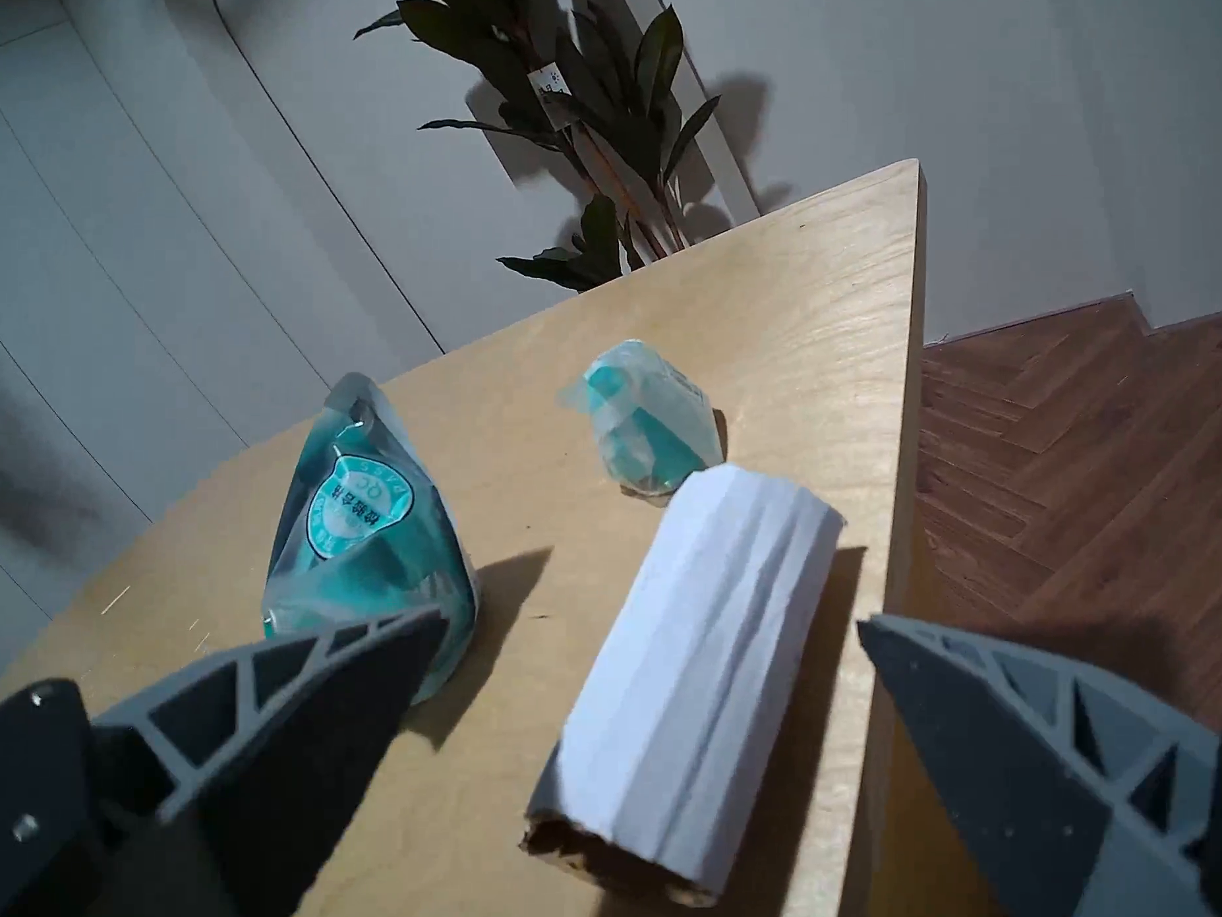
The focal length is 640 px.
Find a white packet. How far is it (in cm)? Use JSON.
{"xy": [696, 688], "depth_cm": 12.6}
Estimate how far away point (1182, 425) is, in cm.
103.6
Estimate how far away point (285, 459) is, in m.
0.736
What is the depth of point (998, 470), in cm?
120.1
